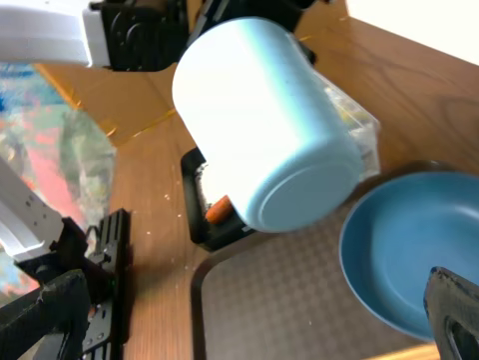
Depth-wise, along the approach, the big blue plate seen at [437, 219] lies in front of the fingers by 27.3 centimetres.
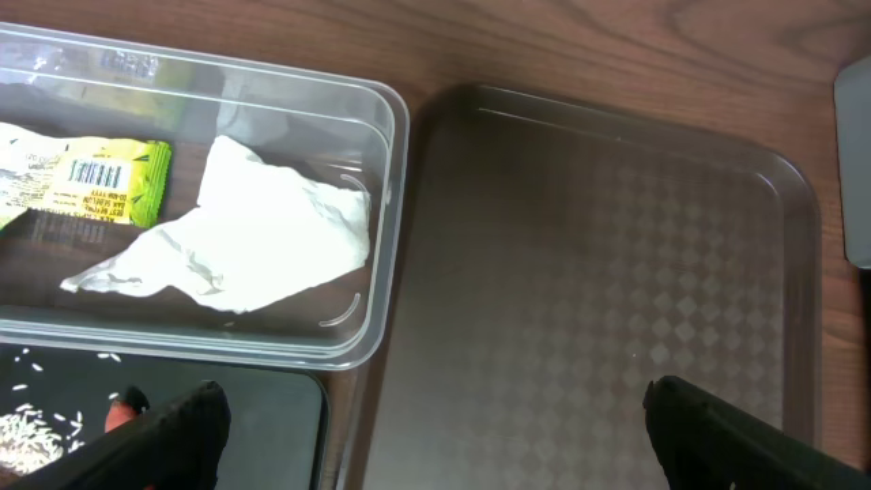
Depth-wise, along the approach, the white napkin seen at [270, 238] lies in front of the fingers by 17.0 centimetres.
